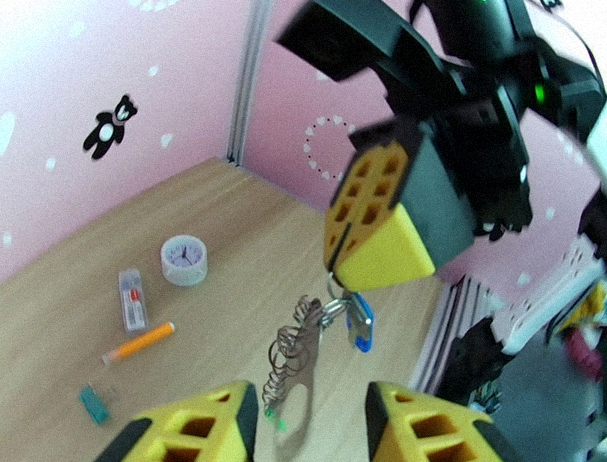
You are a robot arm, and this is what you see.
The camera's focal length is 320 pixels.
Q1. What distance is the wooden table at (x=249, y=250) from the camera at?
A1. Maybe 24.4 in.

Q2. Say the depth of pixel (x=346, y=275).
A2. About 5.1 in from the camera.

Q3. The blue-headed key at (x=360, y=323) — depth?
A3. About 5.5 in.

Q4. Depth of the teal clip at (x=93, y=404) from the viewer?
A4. It's 11.9 in away.

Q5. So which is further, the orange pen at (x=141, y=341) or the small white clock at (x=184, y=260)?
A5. The small white clock.

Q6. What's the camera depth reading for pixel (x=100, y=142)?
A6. Looks like 20.3 in.

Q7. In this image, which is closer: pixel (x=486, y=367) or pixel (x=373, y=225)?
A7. The nearer one is pixel (x=373, y=225).

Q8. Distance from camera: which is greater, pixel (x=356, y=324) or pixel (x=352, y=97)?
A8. Pixel (x=352, y=97) is further.

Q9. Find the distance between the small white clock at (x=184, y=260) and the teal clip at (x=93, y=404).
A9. Best guess: 11.9 in.

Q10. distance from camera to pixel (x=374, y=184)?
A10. That's 5.3 in.

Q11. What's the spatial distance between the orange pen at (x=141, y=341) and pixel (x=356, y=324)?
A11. I'd say 15.6 in.

